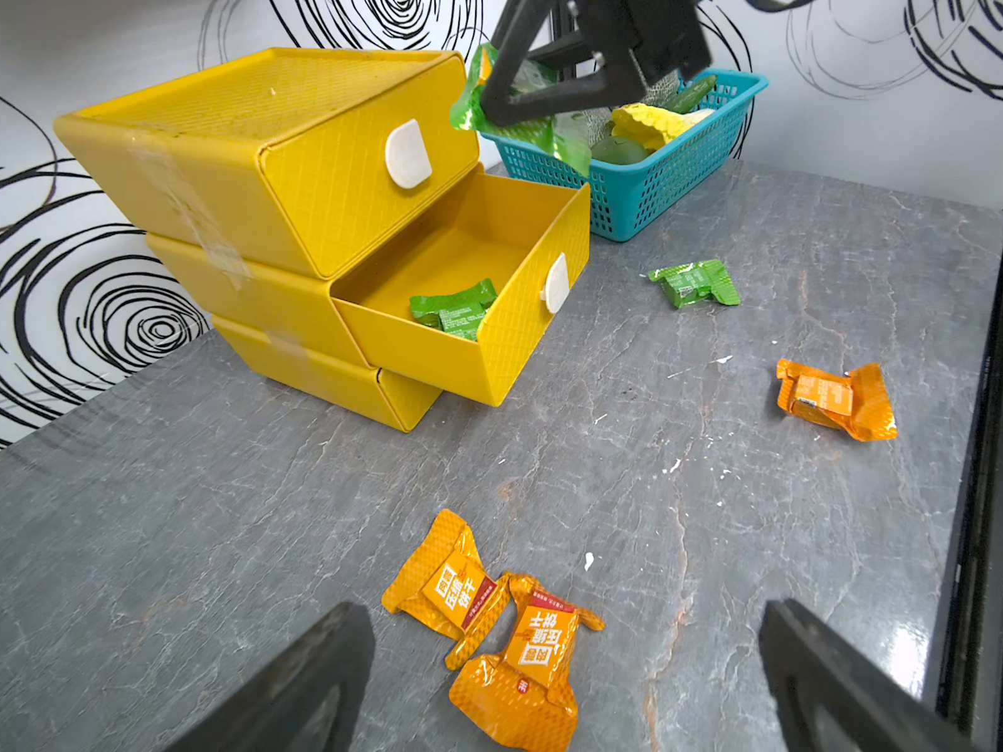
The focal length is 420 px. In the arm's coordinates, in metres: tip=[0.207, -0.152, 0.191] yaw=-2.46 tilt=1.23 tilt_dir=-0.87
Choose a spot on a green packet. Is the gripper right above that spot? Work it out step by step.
Green packet: pixel (699, 280)
Spot straight below the gripper: (589, 729)
Error right in the picture ~ 0.137 m
Error up in the picture ~ 0.358 m
Picture right, in the arm's axes = (cos(yaw), sin(yaw)) = (cos(-2.46), sin(-2.46)) = (-0.777, -0.630)
Picture up, in the arm's axes = (-sin(yaw), cos(yaw)) = (0.630, -0.777)
Move = error right * picture right + error up * picture up = 0.137 * (-0.777, -0.630) + 0.358 * (0.630, -0.777) = (0.119, -0.364) m
Goal = tip + move = (0.207, -0.152) + (0.119, -0.364) = (0.326, -0.516) m
Length of the move = sqrt(0.119**2 + (-0.364)**2) = 0.383 m
Lined up (within 0.02 m)? 0.383 >= 0.02, so no
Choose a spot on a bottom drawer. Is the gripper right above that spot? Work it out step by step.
Bottom drawer: pixel (373, 393)
Spot straight below the gripper: (589, 729)
Error right in the picture ~ -0.161 m
Error up in the picture ~ 0.196 m
Picture right, in the arm's axes = (cos(yaw), sin(yaw)) = (cos(-2.46), sin(-2.46)) = (-0.777, -0.630)
Picture up, in the arm's axes = (-sin(yaw), cos(yaw)) = (0.630, -0.777)
Move = error right * picture right + error up * picture up = -0.161 * (-0.777, -0.630) + 0.196 * (0.630, -0.777) = (0.249, -0.051) m
Goal = tip + move = (0.207, -0.152) + (0.249, -0.051) = (0.456, -0.203) m
Length of the move = sqrt(0.249**2 + (-0.051)**2) = 0.254 m
Lined up (within 0.02 m)? 0.254 >= 0.02, so no
